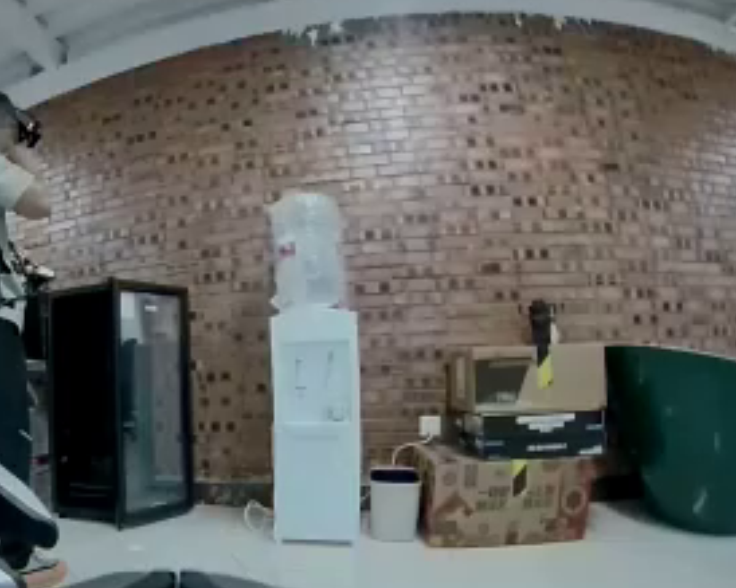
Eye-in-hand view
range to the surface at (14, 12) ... 5.0 ft
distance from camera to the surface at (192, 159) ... 6.4 ft
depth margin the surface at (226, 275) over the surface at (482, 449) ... 1.3 ft
